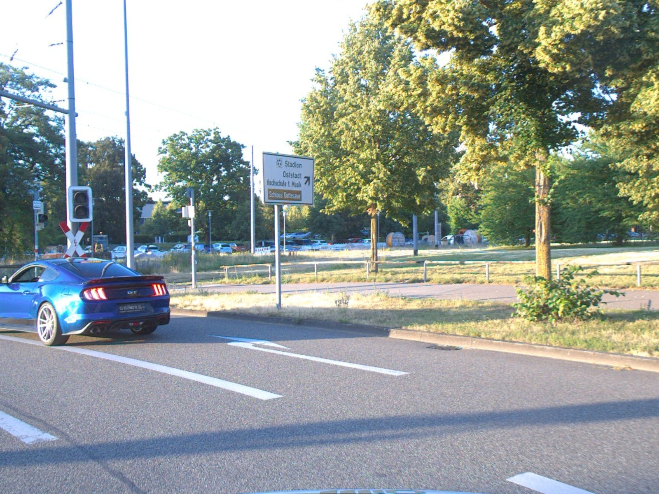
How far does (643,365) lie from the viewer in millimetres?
8242

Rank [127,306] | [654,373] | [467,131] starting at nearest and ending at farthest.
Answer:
[654,373] → [127,306] → [467,131]

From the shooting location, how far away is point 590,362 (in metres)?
8.41

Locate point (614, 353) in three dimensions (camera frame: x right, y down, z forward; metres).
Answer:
(3.68, 1.32, 8.55)

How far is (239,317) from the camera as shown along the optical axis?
47.2 ft

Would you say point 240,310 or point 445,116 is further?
point 240,310

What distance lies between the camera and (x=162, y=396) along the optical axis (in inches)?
270

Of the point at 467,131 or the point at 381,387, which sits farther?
the point at 467,131

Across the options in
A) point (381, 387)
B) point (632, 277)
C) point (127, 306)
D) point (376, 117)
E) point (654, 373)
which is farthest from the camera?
point (376, 117)

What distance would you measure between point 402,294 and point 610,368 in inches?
354

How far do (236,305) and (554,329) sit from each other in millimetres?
7474

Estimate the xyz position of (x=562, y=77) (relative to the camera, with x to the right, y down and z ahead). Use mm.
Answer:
(4257, -2961, 12114)

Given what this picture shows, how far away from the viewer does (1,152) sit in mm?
40082

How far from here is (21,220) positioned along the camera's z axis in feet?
140

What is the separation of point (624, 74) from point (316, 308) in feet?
24.7

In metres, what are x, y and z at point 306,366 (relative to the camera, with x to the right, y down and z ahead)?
(-0.29, 1.44, 8.46)

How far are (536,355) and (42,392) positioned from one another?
627 cm

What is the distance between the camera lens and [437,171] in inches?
962

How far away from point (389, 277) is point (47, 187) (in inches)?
1148

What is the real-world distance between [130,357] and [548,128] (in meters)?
8.17

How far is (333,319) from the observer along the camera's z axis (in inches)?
505

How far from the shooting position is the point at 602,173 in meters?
48.1

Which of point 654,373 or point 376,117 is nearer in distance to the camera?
point 654,373
